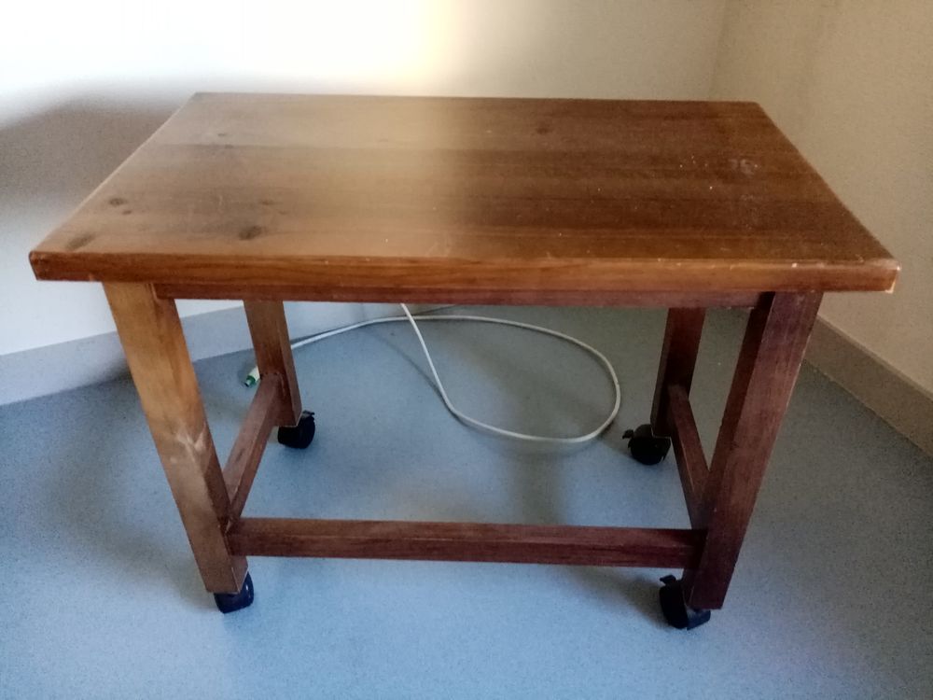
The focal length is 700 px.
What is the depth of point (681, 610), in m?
0.89
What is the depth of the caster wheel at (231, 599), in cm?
93.4
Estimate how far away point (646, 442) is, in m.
1.11
